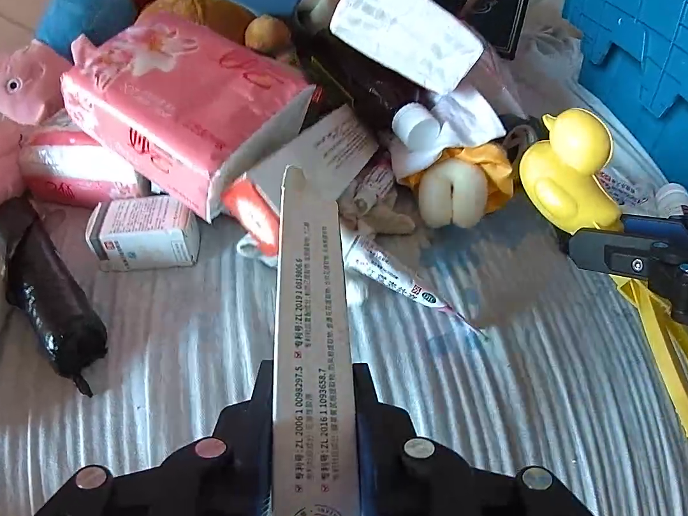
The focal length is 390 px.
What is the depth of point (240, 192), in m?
0.17
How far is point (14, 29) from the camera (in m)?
0.47
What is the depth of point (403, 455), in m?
0.07
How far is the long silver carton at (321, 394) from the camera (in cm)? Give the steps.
Actual size ≈ 2.0 cm
Edge pixels: (273, 394), (354, 394)
Size in pixels = 354 − 273 = 81 px
Distance = focal length × actual size ÷ size in pixels = 390 × 2.0 ÷ 81 = 9.6 cm
